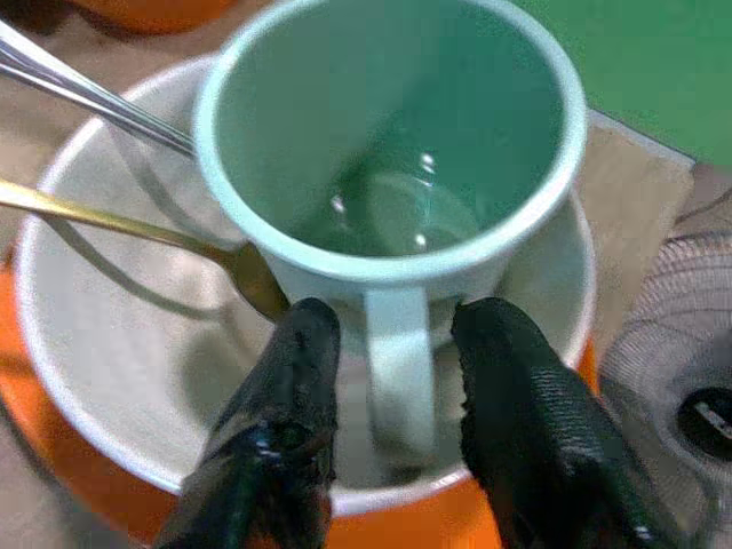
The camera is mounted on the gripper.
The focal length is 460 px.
### Determine whether the spot at x=622, y=170 or the spot at x=384, y=334 is closer to the camera.
spot at x=384, y=334

### Determine whether the spot at x=402, y=404 or the spot at x=557, y=281 is closer to the camera.
spot at x=402, y=404

### Determine whether the spot at x=389, y=494 or the spot at x=200, y=365 is closer to the camera.
spot at x=389, y=494

### Camera distance of the spot at x=642, y=204 (cm)?
23.5

### Say how far the spot at x=557, y=281 is from the spot at x=642, y=204. Give it in cm.
14.3

